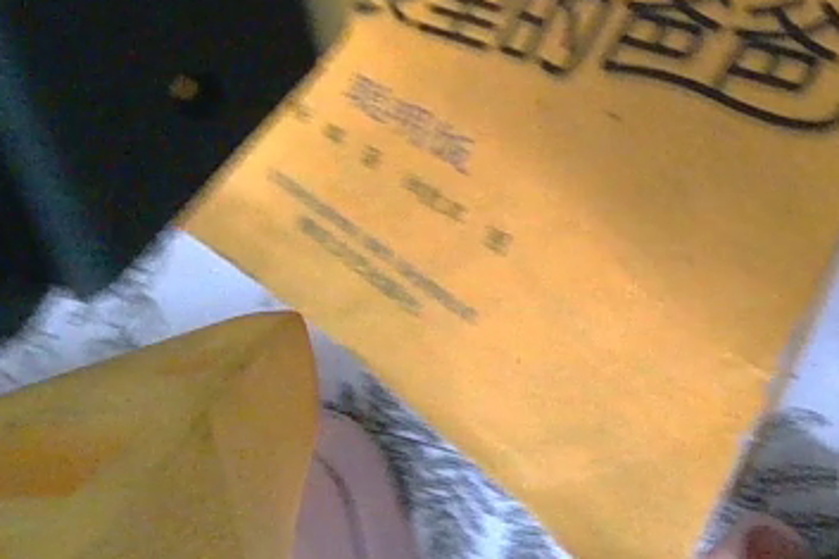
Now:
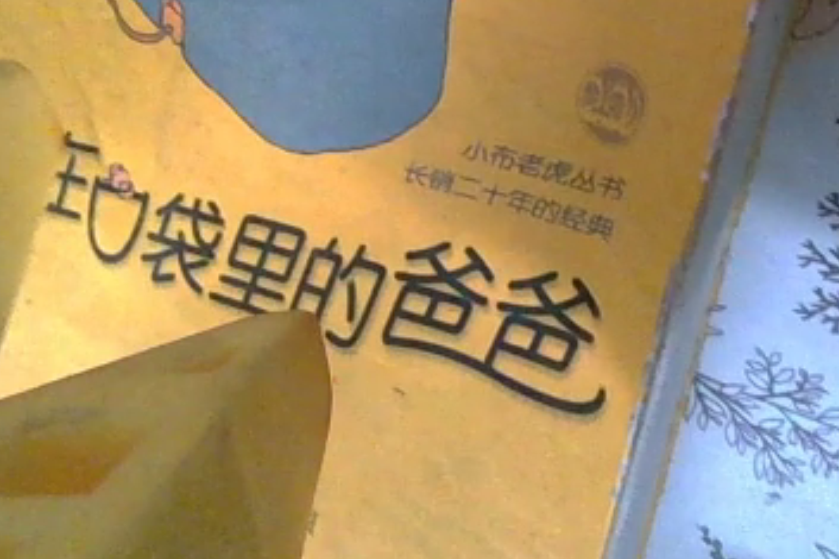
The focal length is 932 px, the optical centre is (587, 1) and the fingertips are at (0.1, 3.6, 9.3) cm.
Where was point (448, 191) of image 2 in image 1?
out of view
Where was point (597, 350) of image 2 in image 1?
out of view
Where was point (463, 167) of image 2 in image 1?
out of view
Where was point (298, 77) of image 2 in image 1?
out of view
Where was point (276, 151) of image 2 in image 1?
out of view
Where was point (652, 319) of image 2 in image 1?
out of view
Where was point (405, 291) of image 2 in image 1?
[632, 18]
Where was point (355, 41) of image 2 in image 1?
out of view
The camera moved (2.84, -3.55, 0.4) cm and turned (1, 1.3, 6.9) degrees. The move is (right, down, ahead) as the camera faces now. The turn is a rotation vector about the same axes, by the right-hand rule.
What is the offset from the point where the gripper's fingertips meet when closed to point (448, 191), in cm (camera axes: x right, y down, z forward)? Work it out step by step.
Match in image 1: out of view, so can't triangulate
Depth by eye ≈ 12.3 cm
Right of the camera = (x - centre x) * depth / focal length = (448 - 587) * 12.3 / 932 = -1.8 cm
Down from the camera = (y - centre y) * depth / focal length = (191 - 1) * 12.3 / 932 = 2.5 cm
From the fingertips = (right, down, depth) - fingertips = (-1.8, 2.5, 12.3) - (0.1, 3.6, 9.3) = (-1.9, -1.1, 3.0) cm
Between the fingers? no
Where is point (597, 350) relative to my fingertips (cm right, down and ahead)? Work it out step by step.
Match in image 1: out of view, so can't triangulate
Depth by eye ≈ 11.2 cm
Right of the camera = (x - centre x) * depth / focal length = (597 - 587) * 11.2 / 932 = 0.1 cm
Down from the camera = (y - centre y) * depth / focal length = (350 - 1) * 11.2 / 932 = 4.2 cm
From the fingertips = (right, down, depth) - fingertips = (0.1, 4.2, 11.2) - (0.1, 3.6, 9.3) = (0.0, 0.6, 1.9) cm
Between the fingers? maybe
